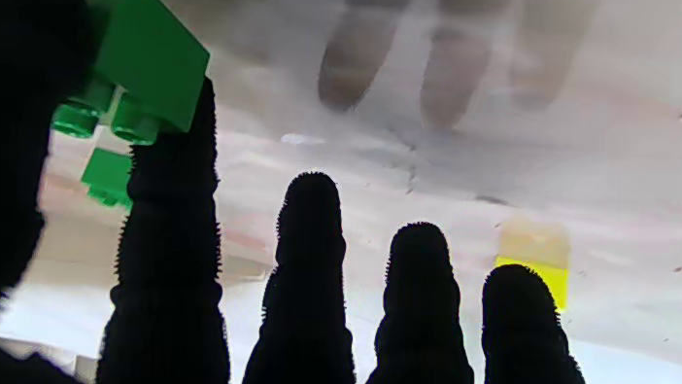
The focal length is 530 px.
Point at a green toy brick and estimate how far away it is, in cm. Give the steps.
Position in the image: (107, 171)
Edges: (104, 203), (112, 152)
Apparent size = sqrt((112 - 104)^2 + (203 - 152)^2) = 52 px
Physical size: about 2.7 cm
Depth = focal length * physical size / apparent size = 530 * 2.7 / 52 = 27.5 cm
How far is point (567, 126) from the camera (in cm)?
13.0
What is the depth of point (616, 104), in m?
0.12
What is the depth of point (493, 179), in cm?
17.4
